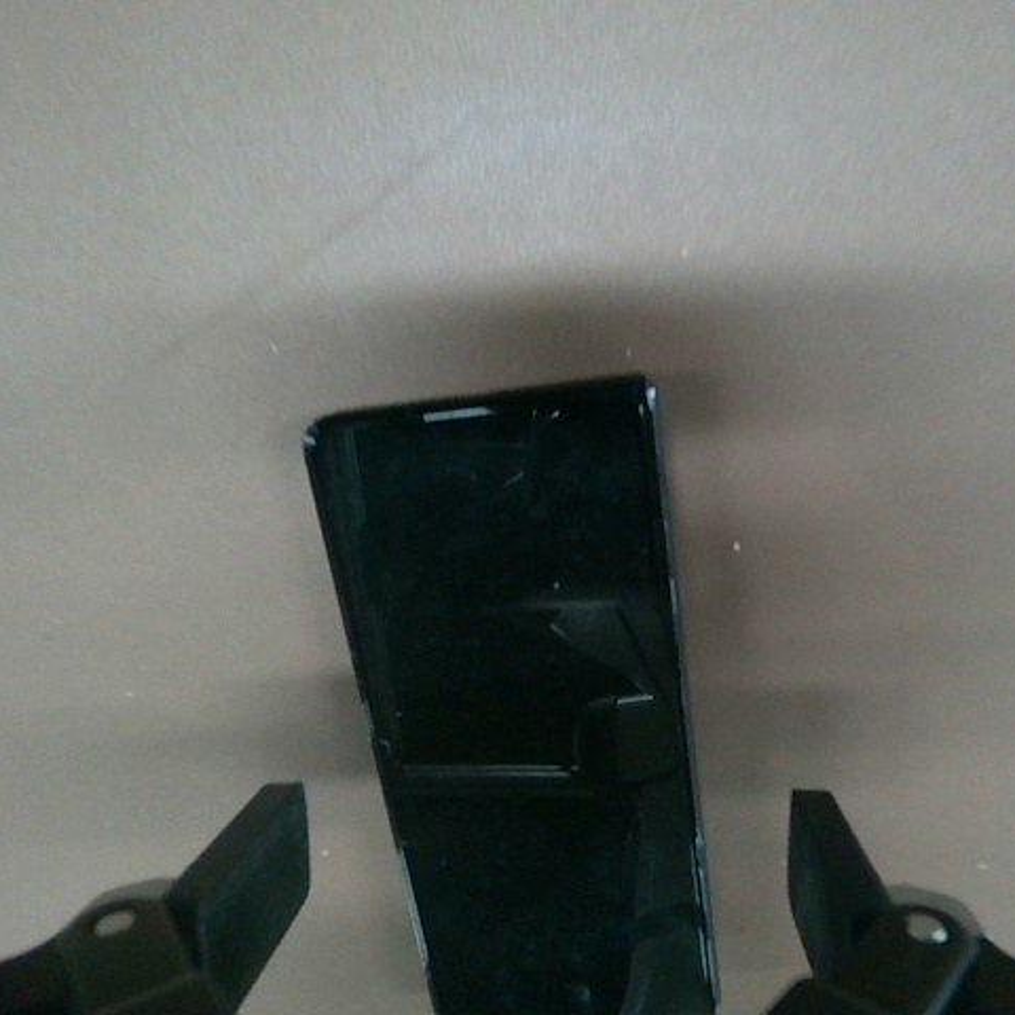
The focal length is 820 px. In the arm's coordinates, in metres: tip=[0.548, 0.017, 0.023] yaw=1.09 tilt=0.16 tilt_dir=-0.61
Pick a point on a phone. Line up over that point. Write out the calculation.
Phone: at (500, 527)
Where the gripper would land: (559, 777)
Gap right in the picture: about -0.011 m
Gap up in the picture: about 0.055 m
Picture right, in the arm's axes = (cos(yaw), sin(yaw)) = (cos(1.09), sin(1.09)) = (0.462, 0.887)
Picture up, in the arm's axes = (-sin(yaw), cos(yaw)) = (-0.887, 0.462)
Move = gap right * picture right + gap up * picture up = -0.011 * (0.462, 0.887) + 0.055 * (-0.887, 0.462) = (-0.054, 0.016) m
New position = tip + move = (0.548, 0.017) + (-0.054, 0.016) = (0.494, 0.033) m
Distance to move = sqrt((-0.054)^2 + 0.016^2) = 0.056 m
Lined up before the move (within 0.02 m)? 0.056 >= 0.02, so no
